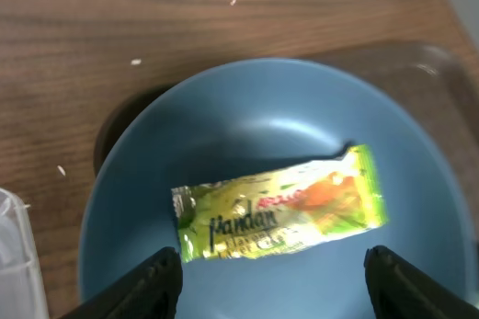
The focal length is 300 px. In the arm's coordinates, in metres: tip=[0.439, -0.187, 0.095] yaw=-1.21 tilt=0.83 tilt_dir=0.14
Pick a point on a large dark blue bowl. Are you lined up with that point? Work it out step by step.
Large dark blue bowl: pixel (250, 110)
Going straight down, the gripper lands at: (233, 263)
Gap right in the picture: about 0.004 m
Gap up in the picture: about 0.096 m
Picture right, in the arm's axes = (cos(yaw), sin(yaw)) = (cos(-1.21), sin(-1.21)) = (0.353, -0.936)
Picture up, in the arm's axes = (-sin(yaw), cos(yaw)) = (0.936, 0.353)
Move = gap right * picture right + gap up * picture up = 0.004 * (0.353, -0.936) + 0.096 * (0.936, 0.353) = (0.091, 0.030) m
New position = tip + move = (0.439, -0.187) + (0.091, 0.030) = (0.530, -0.157) m
Length of the move = sqrt(0.091^2 + 0.030^2) = 0.096 m
Lined up (within 0.02 m)? 0.096 >= 0.02, so no
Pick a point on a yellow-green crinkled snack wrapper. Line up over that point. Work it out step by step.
Yellow-green crinkled snack wrapper: pixel (279, 216)
Going straight down, the gripper lands at: (233, 263)
Gap right in the picture: about 0.024 m
Gap up in the picture: about 0.027 m
Picture right, in the arm's axes = (cos(yaw), sin(yaw)) = (cos(-1.21), sin(-1.21)) = (0.353, -0.936)
Picture up, in the arm's axes = (-sin(yaw), cos(yaw)) = (0.936, 0.353)
Move = gap right * picture right + gap up * picture up = 0.024 * (0.353, -0.936) + 0.027 * (0.936, 0.353) = (0.034, -0.013) m
New position = tip + move = (0.439, -0.187) + (0.034, -0.013) = (0.473, -0.200) m
Length of the move = sqrt(0.034^2 + (-0.013)^2) = 0.036 m
Lined up before the move (within 0.02 m)? 0.036 >= 0.02, so no
